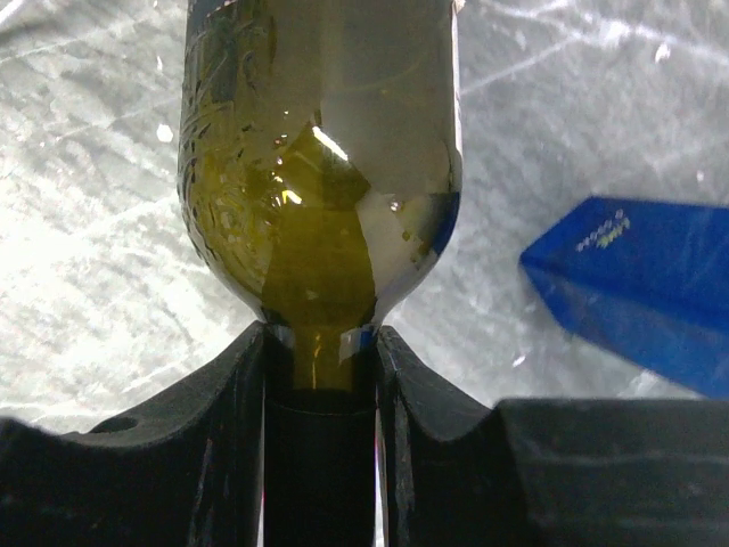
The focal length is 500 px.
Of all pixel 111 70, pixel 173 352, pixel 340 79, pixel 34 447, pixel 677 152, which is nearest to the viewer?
pixel 34 447

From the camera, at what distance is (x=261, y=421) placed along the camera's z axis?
4.78 inches

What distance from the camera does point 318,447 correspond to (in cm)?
11.4

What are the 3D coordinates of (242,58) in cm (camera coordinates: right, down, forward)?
(-2.7, -4.6, 10.5)

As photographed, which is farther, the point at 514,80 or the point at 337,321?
the point at 514,80

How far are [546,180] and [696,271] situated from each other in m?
0.102

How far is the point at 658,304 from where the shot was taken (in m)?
0.192

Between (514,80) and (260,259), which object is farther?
(514,80)

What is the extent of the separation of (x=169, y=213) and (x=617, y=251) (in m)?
0.207

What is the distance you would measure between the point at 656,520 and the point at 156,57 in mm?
240

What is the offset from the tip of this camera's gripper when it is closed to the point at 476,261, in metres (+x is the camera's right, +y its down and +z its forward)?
(0.072, -0.024, 0.124)

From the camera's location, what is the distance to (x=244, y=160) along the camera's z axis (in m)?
0.105

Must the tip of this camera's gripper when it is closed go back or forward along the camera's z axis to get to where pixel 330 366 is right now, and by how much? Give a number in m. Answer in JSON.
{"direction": "back", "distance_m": 0.032}

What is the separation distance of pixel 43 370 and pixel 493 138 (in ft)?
0.826

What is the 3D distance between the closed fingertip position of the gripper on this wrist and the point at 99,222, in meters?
0.138

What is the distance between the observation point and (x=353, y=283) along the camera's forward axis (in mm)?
111

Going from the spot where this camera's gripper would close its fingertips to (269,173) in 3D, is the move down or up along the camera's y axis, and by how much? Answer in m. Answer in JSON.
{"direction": "up", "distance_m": 0.039}

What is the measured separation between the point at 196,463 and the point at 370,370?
0.058 meters

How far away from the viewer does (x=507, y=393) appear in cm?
29.6

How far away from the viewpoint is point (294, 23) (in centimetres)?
10.2

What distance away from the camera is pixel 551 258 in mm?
255

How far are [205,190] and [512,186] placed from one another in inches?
7.77

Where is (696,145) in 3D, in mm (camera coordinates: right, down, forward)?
(193, -75, 293)

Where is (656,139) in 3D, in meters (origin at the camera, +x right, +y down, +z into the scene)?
(0.166, -0.076, 0.286)

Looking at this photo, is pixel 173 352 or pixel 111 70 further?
pixel 173 352

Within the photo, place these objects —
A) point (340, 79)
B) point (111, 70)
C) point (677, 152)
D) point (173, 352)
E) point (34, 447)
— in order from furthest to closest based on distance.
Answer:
point (677, 152)
point (173, 352)
point (111, 70)
point (340, 79)
point (34, 447)

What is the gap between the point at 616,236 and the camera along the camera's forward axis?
0.769ft
